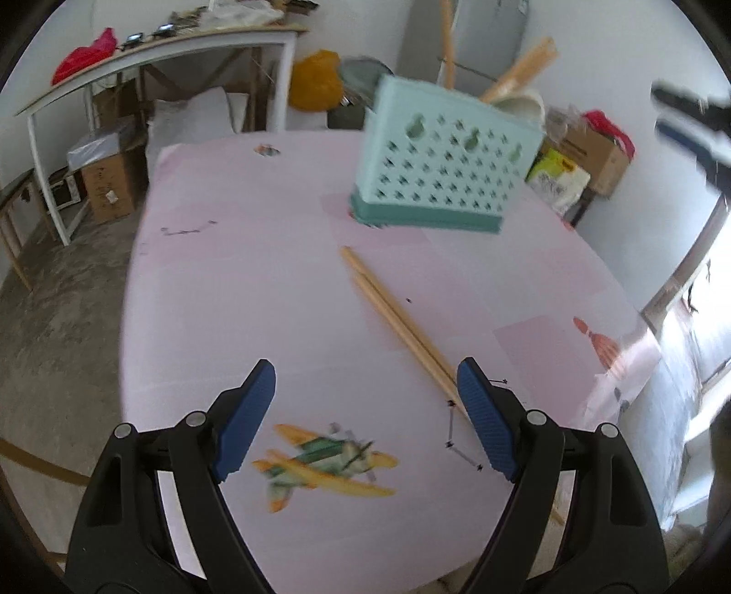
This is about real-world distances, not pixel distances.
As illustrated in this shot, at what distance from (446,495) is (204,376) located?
152mm

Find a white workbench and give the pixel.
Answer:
[151, 50]

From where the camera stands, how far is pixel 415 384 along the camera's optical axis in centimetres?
16.4

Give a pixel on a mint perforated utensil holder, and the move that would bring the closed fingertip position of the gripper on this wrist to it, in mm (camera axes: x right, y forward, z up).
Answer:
[443, 156], offset (70, 99, 158)

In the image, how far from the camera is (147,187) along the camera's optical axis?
1.009m

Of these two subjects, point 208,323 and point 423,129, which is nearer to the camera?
point 208,323

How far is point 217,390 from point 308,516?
0.085 metres

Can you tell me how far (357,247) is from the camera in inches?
9.56

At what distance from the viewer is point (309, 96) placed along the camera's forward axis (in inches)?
51.46

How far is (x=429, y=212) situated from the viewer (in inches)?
10.85

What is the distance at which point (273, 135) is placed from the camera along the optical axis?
413mm

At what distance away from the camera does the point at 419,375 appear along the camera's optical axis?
0.554 ft

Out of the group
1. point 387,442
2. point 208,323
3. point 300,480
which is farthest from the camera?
point 208,323

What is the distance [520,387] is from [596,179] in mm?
1395

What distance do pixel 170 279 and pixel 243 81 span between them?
1.801 meters

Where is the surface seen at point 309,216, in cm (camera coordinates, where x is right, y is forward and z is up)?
(-5.6, 26.1, 7.1)

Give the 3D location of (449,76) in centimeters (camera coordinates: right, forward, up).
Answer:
(6.6, 17.1, 17.3)

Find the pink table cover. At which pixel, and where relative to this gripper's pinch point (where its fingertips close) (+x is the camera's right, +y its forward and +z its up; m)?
[256, 283], offset (-0.080, 0.062, 0.040)

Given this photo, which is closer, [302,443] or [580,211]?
[302,443]

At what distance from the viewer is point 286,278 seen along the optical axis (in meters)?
0.202
